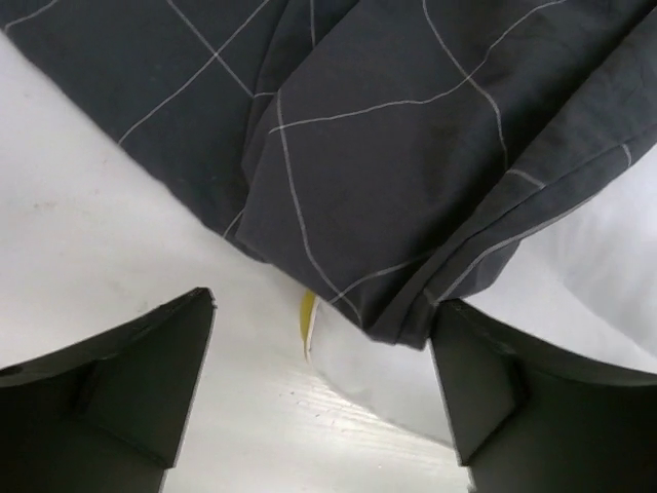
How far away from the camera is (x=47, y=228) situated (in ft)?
0.89

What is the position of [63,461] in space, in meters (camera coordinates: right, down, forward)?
(-0.047, 0.037, 0.070)

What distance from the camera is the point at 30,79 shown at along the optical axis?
0.26 m

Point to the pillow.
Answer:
[380, 379]

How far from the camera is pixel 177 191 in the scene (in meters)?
0.27

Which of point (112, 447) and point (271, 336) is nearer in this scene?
point (112, 447)

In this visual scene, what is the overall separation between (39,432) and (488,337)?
0.292 feet

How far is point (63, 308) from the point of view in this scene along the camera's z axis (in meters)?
0.28

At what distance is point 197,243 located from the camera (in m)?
0.28

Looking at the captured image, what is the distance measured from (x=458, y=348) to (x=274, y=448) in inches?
9.32

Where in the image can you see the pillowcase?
[390,155]

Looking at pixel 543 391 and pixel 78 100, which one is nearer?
pixel 543 391

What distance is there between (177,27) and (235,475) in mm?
317

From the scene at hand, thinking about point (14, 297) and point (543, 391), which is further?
point (14, 297)

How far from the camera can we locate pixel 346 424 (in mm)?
303

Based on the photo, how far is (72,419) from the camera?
0.235 ft

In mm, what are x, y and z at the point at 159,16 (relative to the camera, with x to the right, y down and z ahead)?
(-110, -151, 254)

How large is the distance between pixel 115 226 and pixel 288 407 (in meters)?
0.18

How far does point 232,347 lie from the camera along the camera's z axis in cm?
28.9
